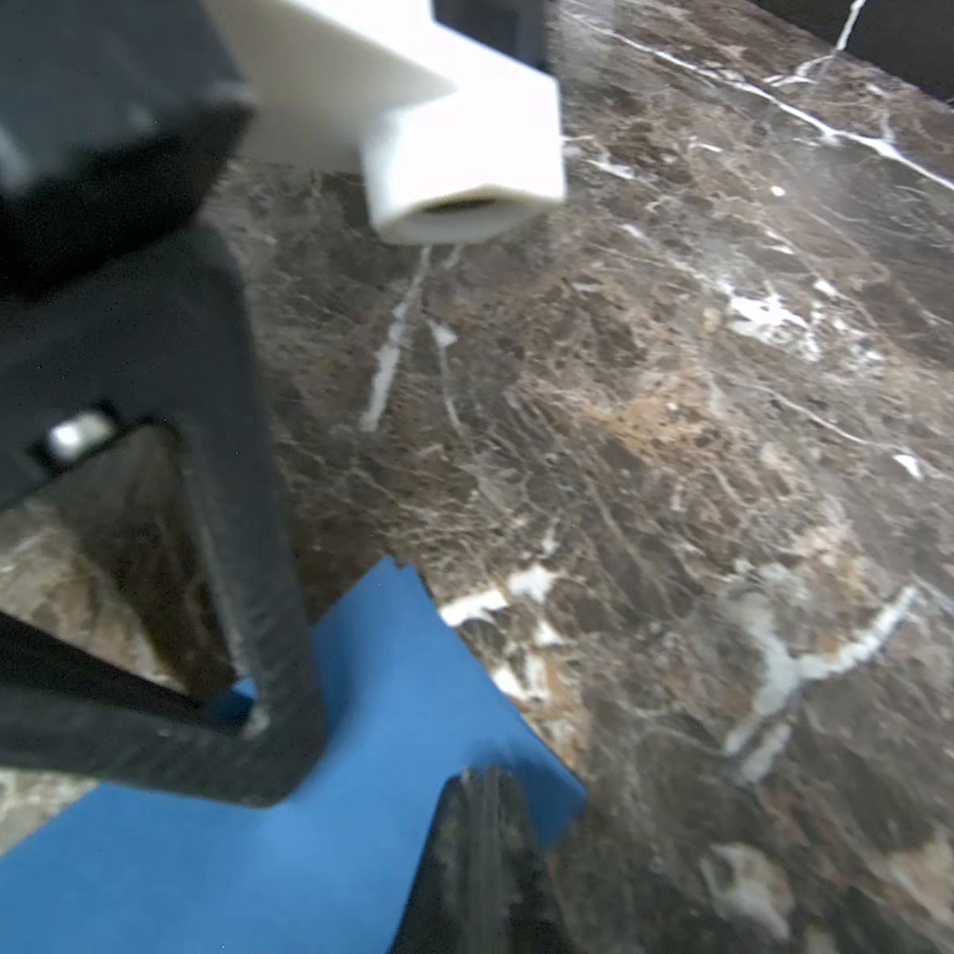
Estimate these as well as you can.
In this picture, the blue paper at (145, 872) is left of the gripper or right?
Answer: For the blue paper, it's left.
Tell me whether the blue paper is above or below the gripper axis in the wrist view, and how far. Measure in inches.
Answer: Target offset 0.3 in down.
